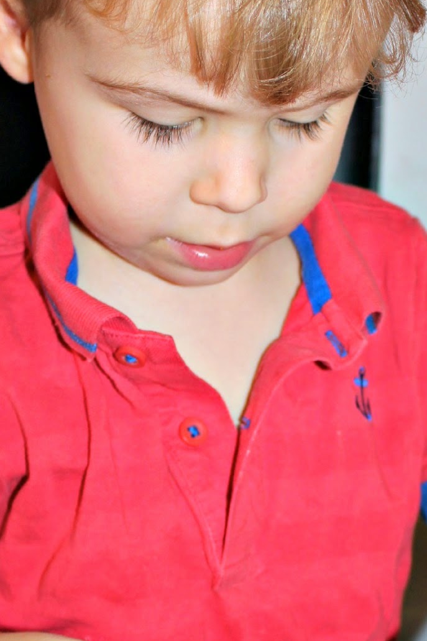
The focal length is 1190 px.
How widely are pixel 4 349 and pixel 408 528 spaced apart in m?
0.31

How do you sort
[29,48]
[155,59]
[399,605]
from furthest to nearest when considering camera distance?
1. [399,605]
2. [29,48]
3. [155,59]

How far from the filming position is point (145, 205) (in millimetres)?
620

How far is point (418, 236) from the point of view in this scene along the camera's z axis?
2.83 ft

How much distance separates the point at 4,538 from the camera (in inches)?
28.5

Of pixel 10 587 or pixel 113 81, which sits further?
pixel 10 587

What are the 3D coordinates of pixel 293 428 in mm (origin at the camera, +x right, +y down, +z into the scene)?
(50, 67, 745)

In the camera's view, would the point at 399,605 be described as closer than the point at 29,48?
No

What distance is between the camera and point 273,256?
799mm

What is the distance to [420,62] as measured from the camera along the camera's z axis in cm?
105

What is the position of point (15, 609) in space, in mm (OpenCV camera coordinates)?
(-122, 179, 731)

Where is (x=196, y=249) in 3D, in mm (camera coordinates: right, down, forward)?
(-9, -38, 651)

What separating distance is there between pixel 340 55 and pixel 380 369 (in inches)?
10.4

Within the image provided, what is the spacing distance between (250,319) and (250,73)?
0.24 metres

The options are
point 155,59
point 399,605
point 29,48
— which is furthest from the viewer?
point 399,605

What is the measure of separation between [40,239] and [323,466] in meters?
0.23

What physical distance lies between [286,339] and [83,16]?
25 cm

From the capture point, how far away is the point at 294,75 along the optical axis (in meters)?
0.57

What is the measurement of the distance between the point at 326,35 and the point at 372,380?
0.28 m

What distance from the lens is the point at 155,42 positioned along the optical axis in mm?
560

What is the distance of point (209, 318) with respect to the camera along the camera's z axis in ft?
2.51

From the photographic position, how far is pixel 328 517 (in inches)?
30.0

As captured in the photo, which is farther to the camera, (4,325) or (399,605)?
(399,605)
